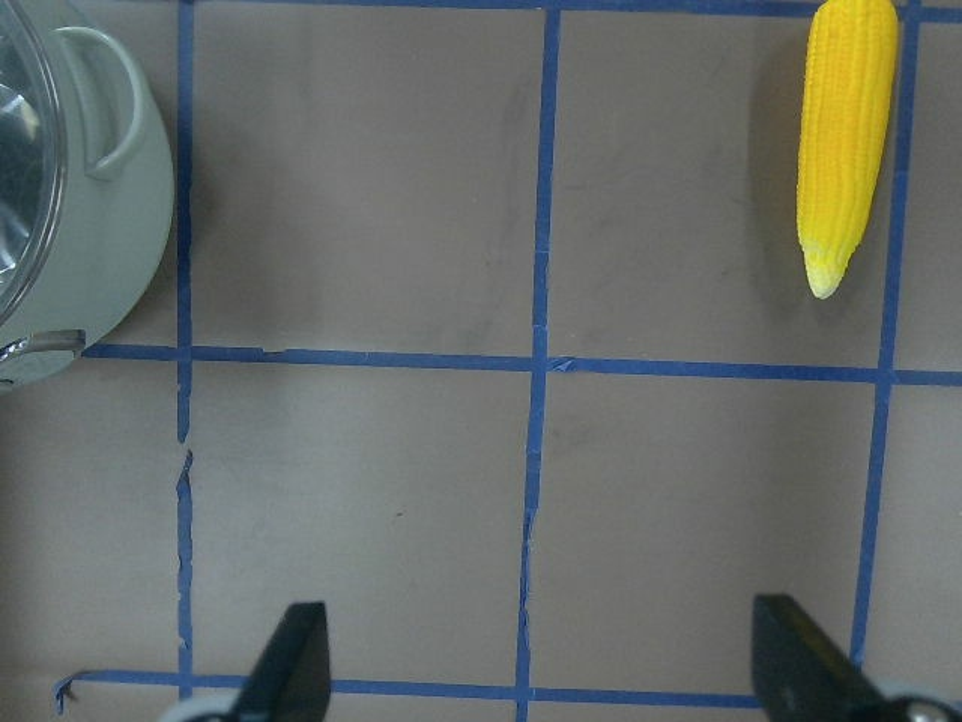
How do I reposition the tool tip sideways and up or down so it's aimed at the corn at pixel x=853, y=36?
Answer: 206 millimetres right, 225 millimetres up
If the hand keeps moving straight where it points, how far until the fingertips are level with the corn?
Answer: 282 millimetres
